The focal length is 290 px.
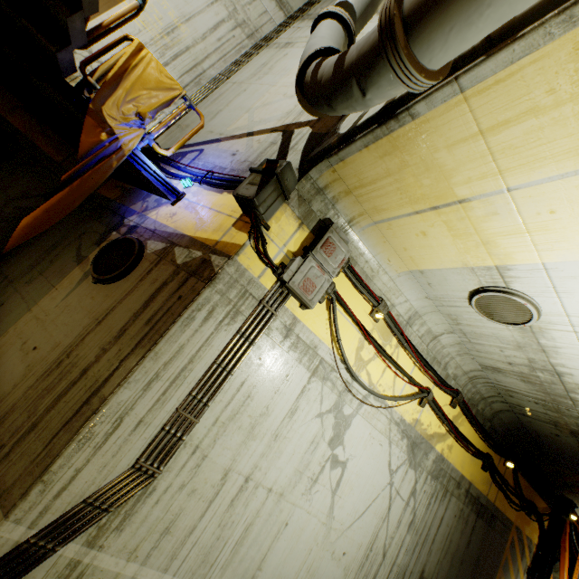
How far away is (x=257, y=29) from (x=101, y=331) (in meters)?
8.42

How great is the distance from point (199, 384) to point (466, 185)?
3.72m

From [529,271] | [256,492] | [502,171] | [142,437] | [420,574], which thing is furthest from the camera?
[420,574]

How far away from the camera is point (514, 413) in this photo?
6617 millimetres

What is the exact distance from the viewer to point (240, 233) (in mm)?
3893

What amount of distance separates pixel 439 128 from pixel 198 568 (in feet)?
18.3

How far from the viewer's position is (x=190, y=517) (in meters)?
3.46

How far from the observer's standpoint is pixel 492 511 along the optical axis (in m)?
6.96

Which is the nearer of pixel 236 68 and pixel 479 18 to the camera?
pixel 479 18

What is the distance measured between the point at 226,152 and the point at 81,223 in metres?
2.83

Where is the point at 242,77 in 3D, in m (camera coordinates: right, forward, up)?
(-1.08, 6.73, 4.94)

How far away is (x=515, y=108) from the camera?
2.32 meters

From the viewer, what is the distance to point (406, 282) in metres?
4.98

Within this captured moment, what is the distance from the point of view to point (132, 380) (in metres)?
3.14

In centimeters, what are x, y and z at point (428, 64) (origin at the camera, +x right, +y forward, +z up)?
(95, 199, 155)

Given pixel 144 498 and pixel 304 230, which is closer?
pixel 144 498

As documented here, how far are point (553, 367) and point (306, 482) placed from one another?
4.24m

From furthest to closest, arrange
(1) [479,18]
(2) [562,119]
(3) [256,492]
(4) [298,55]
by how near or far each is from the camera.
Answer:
(4) [298,55]
(3) [256,492]
(2) [562,119]
(1) [479,18]

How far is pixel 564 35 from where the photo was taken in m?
1.88

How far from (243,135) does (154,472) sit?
5323 millimetres

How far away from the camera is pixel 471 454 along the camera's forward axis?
640 centimetres

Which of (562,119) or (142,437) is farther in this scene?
(142,437)

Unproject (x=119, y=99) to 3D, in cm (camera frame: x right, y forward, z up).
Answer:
(-257, 438, 288)
